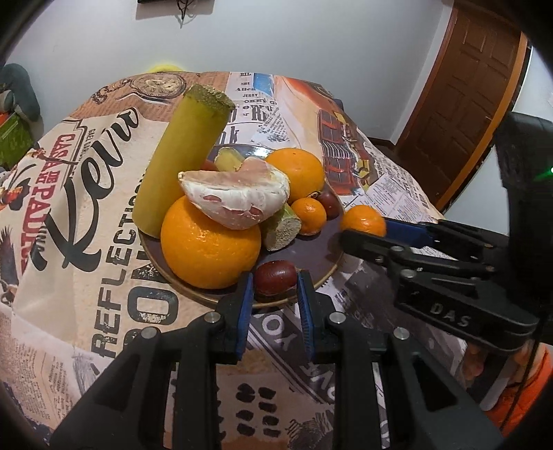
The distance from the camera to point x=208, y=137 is 4.7 inches.
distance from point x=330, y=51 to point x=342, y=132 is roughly 46.1 inches
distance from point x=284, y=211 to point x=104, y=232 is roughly 6.4 inches
